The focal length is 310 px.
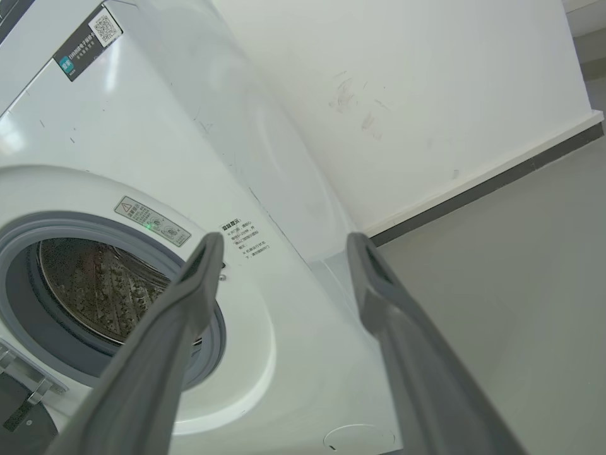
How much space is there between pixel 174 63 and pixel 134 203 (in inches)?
5.94

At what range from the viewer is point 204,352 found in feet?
1.457

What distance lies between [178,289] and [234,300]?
325 mm

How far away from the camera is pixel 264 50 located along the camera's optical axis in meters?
0.786

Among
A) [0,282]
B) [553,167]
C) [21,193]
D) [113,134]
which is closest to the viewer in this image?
[113,134]

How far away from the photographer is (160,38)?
11.12 inches

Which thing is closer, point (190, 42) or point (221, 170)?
point (221, 170)

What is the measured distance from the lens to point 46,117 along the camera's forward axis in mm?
268

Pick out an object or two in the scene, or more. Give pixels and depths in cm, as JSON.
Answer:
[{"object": "white washing machine", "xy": [86, 146], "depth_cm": 28.0}, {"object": "grey floor", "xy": [560, 265], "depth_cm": 66.1}]

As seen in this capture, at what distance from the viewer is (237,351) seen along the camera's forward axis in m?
0.447

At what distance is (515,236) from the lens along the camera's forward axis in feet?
2.567

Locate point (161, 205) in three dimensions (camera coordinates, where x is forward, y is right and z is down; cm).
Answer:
(33.0, -15.4, -2.4)

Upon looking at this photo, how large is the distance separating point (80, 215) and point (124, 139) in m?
0.129

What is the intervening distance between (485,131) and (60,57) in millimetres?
938

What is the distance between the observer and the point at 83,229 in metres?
0.344

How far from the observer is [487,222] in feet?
2.842

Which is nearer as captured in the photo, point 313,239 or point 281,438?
point 313,239

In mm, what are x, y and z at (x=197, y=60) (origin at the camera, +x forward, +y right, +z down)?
(347, -121, -191)
